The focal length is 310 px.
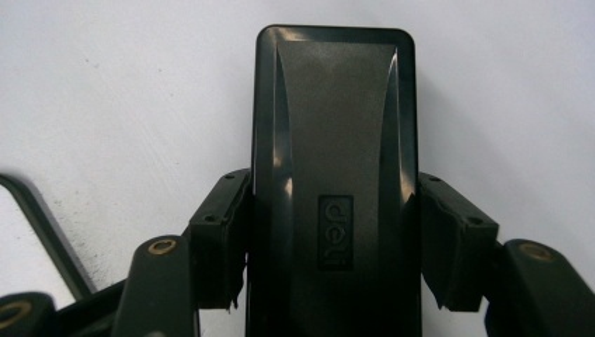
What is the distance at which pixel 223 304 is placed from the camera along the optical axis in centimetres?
6.7

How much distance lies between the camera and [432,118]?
0.13m

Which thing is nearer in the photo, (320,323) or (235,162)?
(320,323)

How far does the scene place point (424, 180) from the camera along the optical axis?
0.08 meters

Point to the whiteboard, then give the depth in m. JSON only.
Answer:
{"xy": [42, 225], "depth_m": 0.118}

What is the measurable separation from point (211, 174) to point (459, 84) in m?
0.11

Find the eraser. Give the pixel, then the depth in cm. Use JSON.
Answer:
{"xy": [336, 141], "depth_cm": 8.0}

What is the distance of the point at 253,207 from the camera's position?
83 mm

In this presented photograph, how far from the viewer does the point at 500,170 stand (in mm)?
122

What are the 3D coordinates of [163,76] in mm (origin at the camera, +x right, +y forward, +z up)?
(-58, 132, 40)

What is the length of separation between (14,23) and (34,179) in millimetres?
74

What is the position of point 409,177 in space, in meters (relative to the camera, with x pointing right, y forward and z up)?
(0.029, 0.079, -0.002)

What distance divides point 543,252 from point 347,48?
6.5 centimetres

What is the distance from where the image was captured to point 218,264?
0.211 feet

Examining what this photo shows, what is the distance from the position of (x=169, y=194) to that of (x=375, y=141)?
85 millimetres

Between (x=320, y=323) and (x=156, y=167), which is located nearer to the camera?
(x=320, y=323)

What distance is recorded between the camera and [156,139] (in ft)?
0.42

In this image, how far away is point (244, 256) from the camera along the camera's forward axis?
3.06 inches
